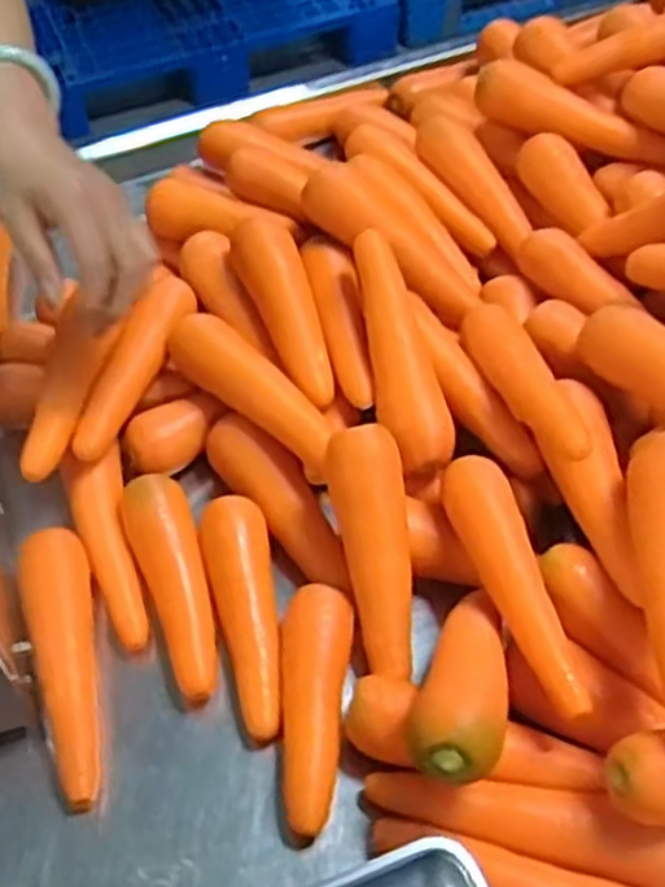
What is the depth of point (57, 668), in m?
0.576
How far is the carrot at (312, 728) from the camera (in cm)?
56.2
